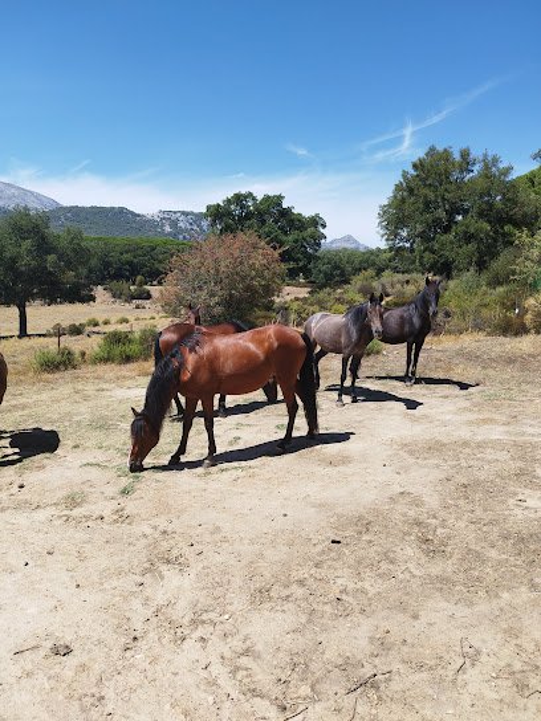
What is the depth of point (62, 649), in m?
3.71
